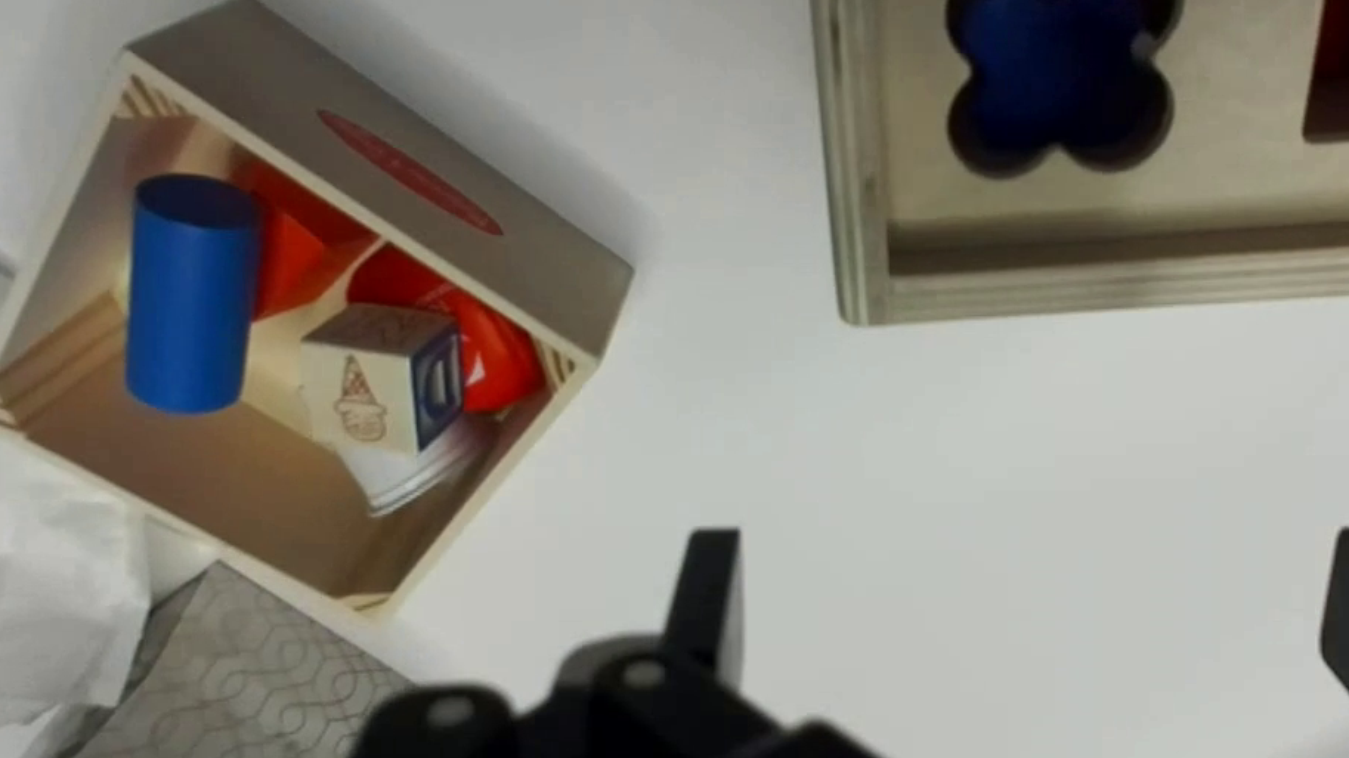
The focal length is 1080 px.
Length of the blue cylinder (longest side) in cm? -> Around 6.5 cm.
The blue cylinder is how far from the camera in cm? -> Around 28.6 cm.
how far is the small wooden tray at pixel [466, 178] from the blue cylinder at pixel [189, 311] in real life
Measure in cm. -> Around 8.1 cm.
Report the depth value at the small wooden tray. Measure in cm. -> Around 31.2 cm.
